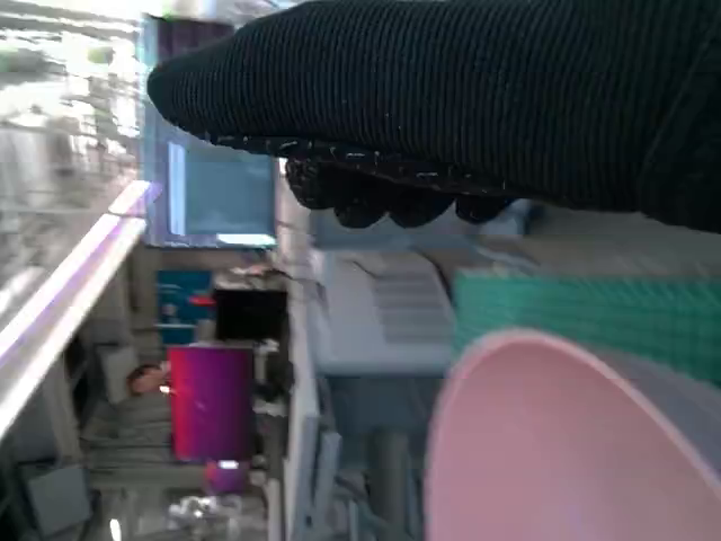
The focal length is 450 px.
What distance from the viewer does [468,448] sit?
0.214 metres

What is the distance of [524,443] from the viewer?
20.1 centimetres

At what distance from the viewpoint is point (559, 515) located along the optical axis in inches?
7.62

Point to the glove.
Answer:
[473, 102]

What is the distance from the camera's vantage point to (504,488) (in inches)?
8.21
